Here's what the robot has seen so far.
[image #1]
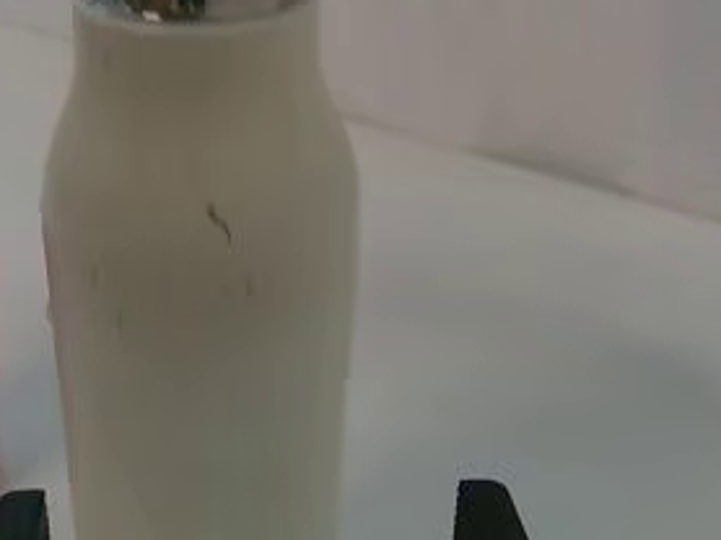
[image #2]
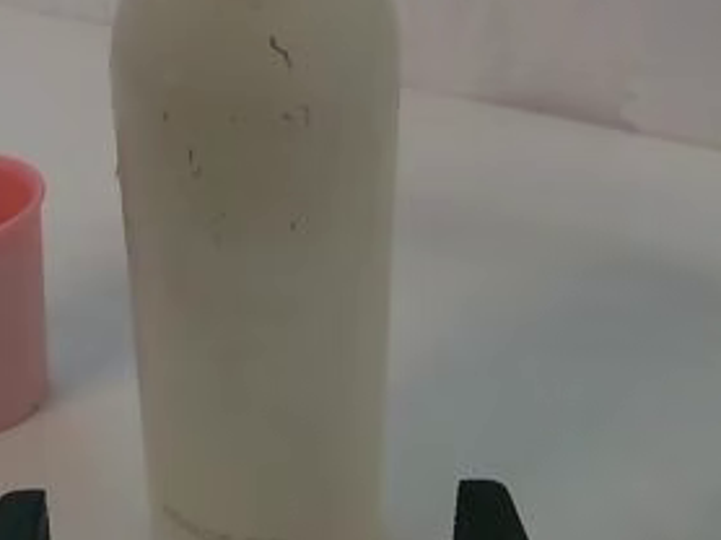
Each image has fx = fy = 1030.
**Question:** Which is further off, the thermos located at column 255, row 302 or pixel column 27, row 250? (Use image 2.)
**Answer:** pixel column 27, row 250

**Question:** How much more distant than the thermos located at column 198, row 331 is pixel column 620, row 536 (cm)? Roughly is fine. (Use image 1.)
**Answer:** 16 cm

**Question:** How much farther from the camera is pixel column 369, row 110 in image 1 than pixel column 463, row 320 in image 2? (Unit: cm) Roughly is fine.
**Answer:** 18 cm

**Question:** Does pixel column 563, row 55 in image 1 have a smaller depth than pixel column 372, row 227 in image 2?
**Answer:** no

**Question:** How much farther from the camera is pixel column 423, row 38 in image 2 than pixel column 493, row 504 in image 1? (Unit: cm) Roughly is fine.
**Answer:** 44 cm

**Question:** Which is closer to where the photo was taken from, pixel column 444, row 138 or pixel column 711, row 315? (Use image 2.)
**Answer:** pixel column 711, row 315

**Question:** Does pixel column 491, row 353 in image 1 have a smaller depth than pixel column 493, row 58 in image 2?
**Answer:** yes

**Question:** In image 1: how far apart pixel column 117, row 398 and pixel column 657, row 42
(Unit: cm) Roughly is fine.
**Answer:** 38 cm

